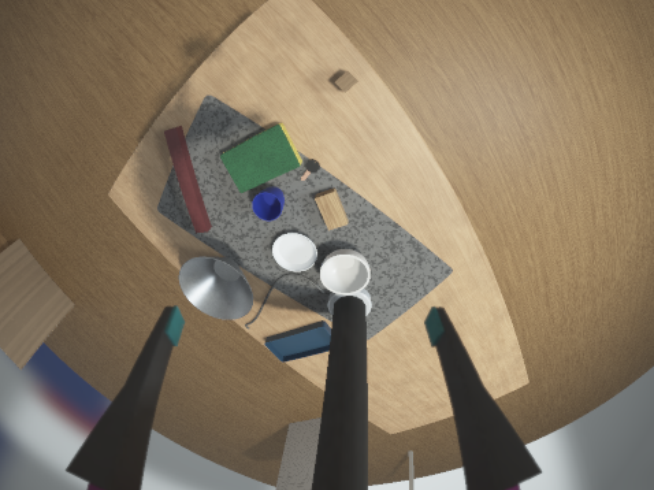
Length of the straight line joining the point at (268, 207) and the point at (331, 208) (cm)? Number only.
11.1
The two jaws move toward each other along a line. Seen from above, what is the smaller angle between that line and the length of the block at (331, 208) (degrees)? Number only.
66
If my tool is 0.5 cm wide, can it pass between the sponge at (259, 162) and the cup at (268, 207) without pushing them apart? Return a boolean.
True
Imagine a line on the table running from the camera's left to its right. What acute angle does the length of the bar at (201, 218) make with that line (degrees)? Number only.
83
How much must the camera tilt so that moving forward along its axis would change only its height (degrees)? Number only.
32
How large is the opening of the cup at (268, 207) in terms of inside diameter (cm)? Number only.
4.8
